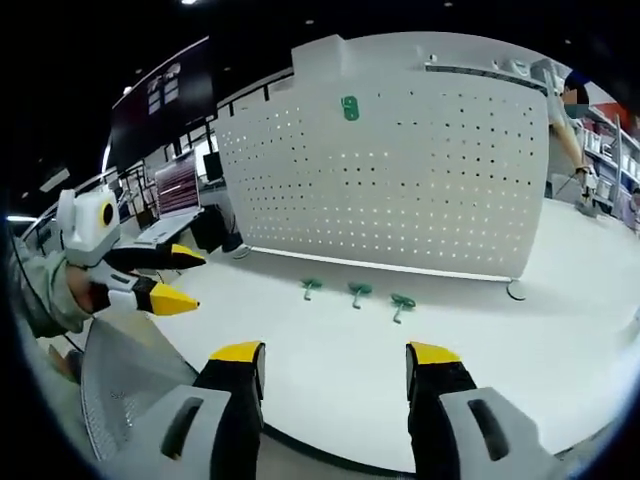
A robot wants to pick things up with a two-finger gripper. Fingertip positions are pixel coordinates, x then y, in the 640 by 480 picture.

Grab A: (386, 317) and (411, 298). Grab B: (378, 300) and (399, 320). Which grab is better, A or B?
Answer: A

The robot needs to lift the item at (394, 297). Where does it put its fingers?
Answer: [[388, 295], [409, 314]]

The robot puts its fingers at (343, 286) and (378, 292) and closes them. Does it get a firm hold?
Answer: Yes

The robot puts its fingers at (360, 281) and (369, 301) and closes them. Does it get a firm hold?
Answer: Yes

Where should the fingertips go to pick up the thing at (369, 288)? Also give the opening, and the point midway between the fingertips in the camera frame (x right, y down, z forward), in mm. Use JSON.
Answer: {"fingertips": [[346, 286], [372, 298]], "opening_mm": 60, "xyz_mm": [48, 83, 374]}

